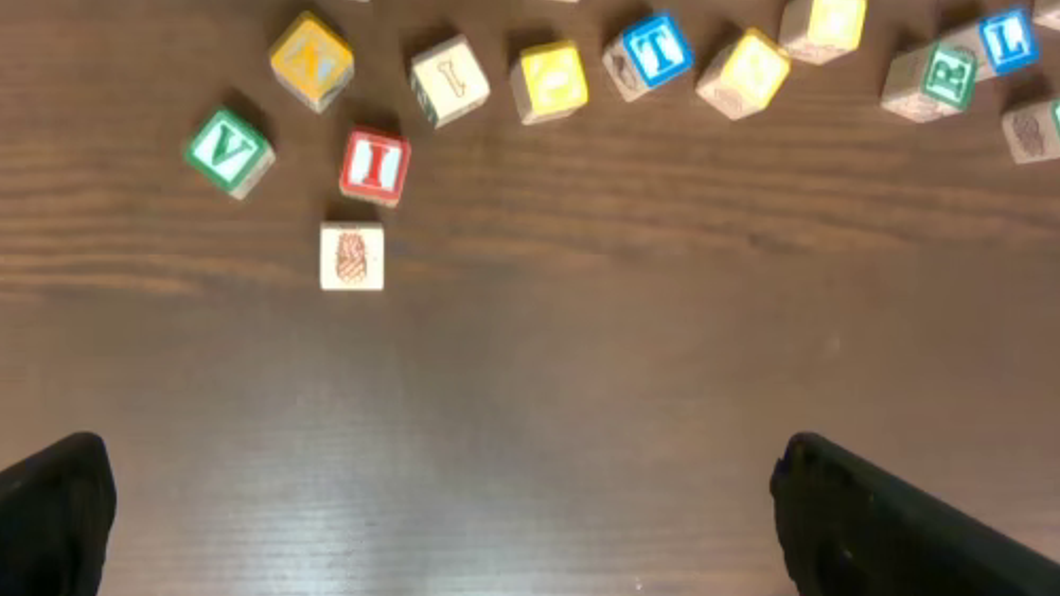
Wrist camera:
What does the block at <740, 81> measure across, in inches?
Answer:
Roughly 1.4 in.
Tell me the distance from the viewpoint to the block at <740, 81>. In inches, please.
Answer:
It's roughly 14.2 in from the lens.
